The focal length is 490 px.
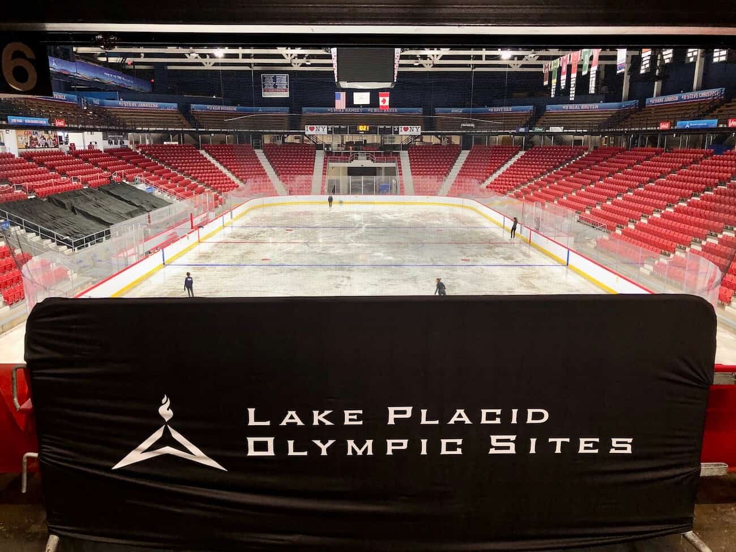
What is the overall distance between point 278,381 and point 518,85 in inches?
1430

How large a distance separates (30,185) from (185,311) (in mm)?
16247

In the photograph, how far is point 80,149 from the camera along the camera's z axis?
2616cm

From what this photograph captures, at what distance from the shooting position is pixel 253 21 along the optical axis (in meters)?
2.67

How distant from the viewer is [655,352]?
7.61ft

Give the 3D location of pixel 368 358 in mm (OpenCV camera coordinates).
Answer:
(4, 390, 2330)

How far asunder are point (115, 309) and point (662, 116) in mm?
27899

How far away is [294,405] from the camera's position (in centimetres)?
238

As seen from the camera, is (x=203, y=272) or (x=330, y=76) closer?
(x=203, y=272)

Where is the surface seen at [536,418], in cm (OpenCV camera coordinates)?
(82, 70, 241)

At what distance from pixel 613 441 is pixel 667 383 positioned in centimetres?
38

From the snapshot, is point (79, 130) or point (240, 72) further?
point (240, 72)

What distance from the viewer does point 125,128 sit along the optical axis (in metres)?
26.3

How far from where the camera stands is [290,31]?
113 inches

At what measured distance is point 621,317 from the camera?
2.29 meters

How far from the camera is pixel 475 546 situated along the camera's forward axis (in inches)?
96.7

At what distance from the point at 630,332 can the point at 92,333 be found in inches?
98.3

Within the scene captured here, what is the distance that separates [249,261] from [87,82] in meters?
23.7

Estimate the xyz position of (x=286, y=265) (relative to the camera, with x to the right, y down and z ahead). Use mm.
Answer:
(-2121, -279, 12805)

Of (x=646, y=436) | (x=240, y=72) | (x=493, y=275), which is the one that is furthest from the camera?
(x=240, y=72)

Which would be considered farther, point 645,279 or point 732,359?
point 645,279

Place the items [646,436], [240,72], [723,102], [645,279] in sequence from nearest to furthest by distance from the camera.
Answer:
[646,436] → [645,279] → [723,102] → [240,72]

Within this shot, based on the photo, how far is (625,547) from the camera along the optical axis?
8.67 ft
